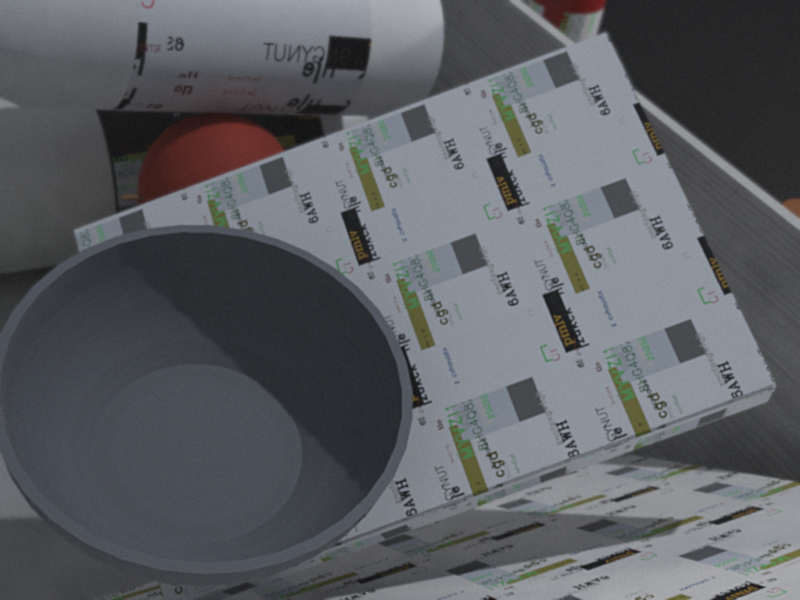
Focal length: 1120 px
Compare the depth of the bowl at (201, 404) and point (72, 587); which is closer to the camera?
Options: point (72, 587) | the bowl at (201, 404)
=> the bowl at (201, 404)
point (54, 354) further than 0.2 m from cam
Options: Yes | No
=> Yes
Based on this photo, what's the distance between point (238, 497) and the bowl at (201, 404)?
Options: 0.005 m | 0.010 m | 0.018 m | 0.033 m
=> 0.033 m
What's the depth to point (238, 497)?
Options: 0.323 m | 0.583 m
=> 0.323 m
